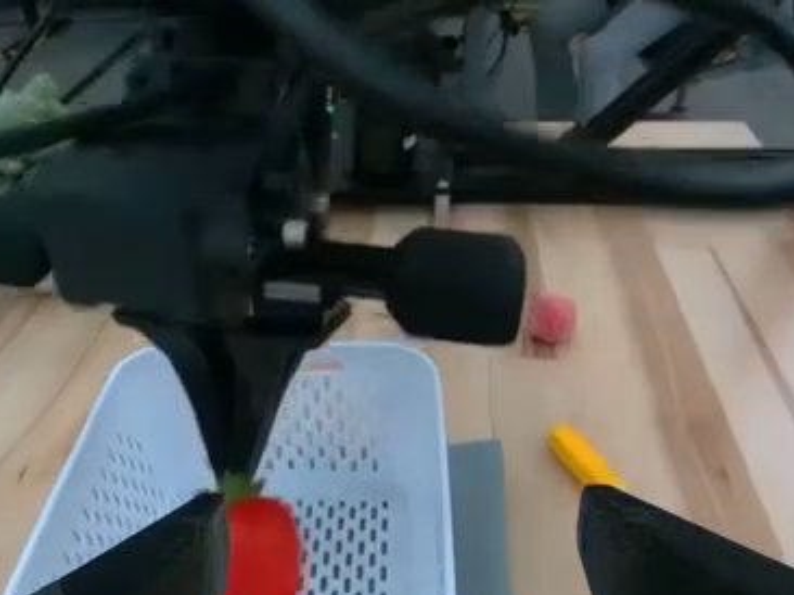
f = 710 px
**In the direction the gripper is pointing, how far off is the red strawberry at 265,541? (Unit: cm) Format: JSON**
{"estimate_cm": 10.3}

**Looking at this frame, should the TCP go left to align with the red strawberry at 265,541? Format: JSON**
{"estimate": true}

